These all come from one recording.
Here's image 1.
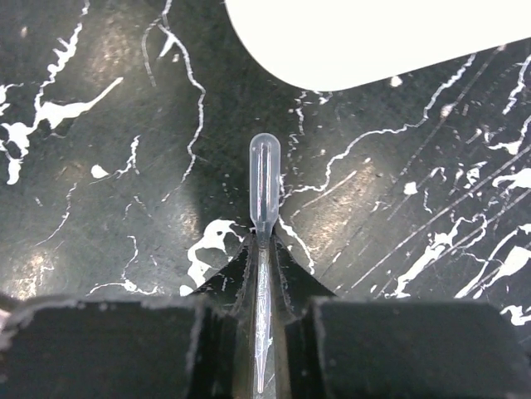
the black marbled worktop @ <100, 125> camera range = 4.9 inches
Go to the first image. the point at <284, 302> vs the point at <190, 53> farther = the point at <190, 53>
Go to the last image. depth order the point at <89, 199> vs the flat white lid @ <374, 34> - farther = the point at <89, 199>
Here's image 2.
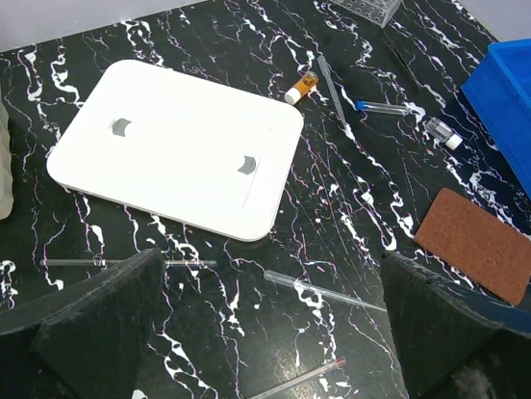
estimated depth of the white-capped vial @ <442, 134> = 21.8 inches
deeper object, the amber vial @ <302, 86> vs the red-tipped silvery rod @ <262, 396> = the amber vial
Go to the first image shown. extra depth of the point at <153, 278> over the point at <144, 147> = 1.0 inches
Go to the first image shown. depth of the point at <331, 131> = 5.3 inches
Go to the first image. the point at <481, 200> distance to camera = 6.1 inches
